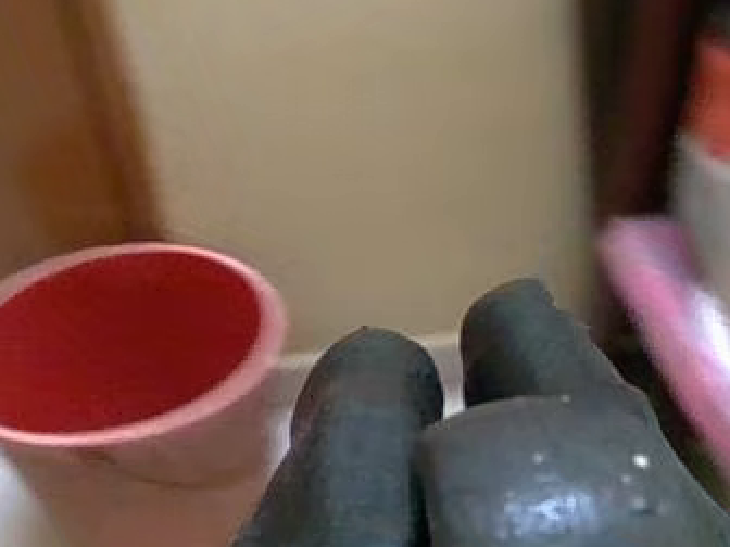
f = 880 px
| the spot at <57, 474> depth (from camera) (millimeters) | 774 |
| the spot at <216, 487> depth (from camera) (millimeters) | 834 |
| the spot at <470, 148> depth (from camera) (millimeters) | 920 |
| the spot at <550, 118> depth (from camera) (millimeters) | 905 |
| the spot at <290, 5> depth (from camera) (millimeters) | 818 |
